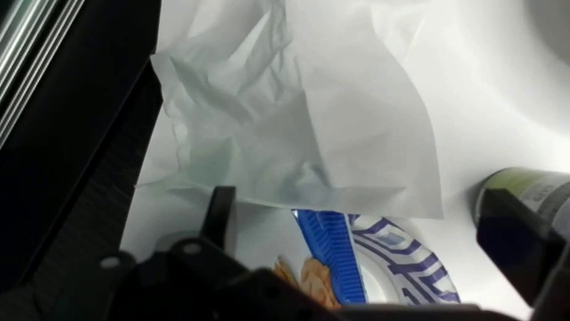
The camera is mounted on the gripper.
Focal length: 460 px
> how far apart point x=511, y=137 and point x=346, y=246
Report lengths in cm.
11.9cm.
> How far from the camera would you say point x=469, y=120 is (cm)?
26.9cm.
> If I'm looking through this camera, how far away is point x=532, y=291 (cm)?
13.2cm.
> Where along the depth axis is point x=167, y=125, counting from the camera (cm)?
27.8cm.
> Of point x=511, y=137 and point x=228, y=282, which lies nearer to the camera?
Point x=228, y=282.
